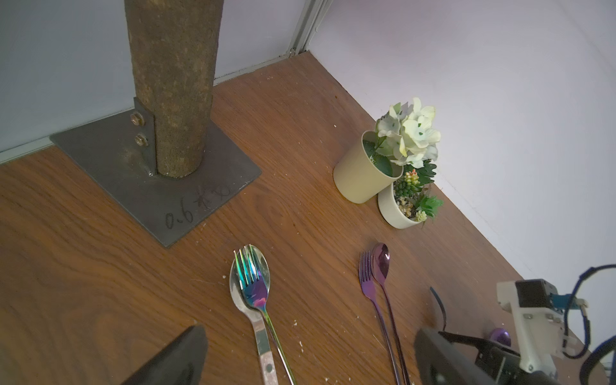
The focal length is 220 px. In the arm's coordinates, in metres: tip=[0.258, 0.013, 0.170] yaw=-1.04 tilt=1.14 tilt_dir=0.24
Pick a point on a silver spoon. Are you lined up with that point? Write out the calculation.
Silver spoon: at (238, 302)
Where the gripper would land, going straight down: (224, 347)
Error right in the image ~ 0.005 m
Error up in the image ~ 0.036 m
Image right, in the arm's axes = (cos(yaw), sin(yaw)) = (cos(-1.04), sin(-1.04)) = (0.506, -0.862)
Image up, in the arm's axes = (-sin(yaw), cos(yaw)) = (0.862, 0.506)
Move = error right * image right + error up * image up = 0.005 * (0.506, -0.862) + 0.036 * (0.862, 0.506) = (0.034, 0.014) m
Target = tip + move = (0.258, 0.013) + (0.034, 0.014) = (0.292, 0.027) m
Distance to move = sqrt(0.034**2 + 0.014**2) = 0.037 m
Lined up (within 0.02 m)? 0.037 >= 0.02, so no
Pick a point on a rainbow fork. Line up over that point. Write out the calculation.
Rainbow fork: at (251, 286)
Where the gripper would land, going straight down: (224, 347)
Error right in the image ~ 0.013 m
Error up in the image ~ 0.050 m
Image right, in the arm's axes = (cos(yaw), sin(yaw)) = (cos(-1.04), sin(-1.04)) = (0.506, -0.862)
Image up, in the arm's axes = (-sin(yaw), cos(yaw)) = (0.862, 0.506)
Move = error right * image right + error up * image up = 0.013 * (0.506, -0.862) + 0.050 * (0.862, 0.506) = (0.050, 0.014) m
Target = tip + move = (0.258, 0.013) + (0.050, 0.014) = (0.308, 0.027) m
Distance to move = sqrt(0.050**2 + 0.014**2) = 0.052 m
Already lined up (within 0.02 m)? 0.052 >= 0.02, so no
